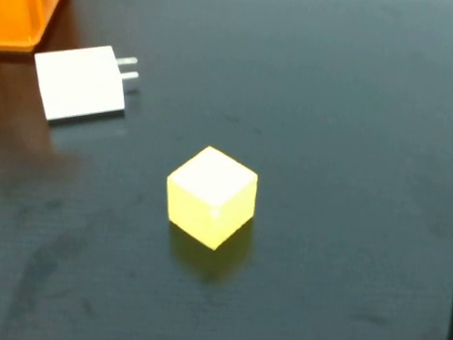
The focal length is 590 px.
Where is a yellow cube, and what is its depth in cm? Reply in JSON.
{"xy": [210, 189], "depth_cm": 31.6}
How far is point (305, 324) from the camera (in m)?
0.300
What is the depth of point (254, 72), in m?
0.468
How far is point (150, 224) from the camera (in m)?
0.341
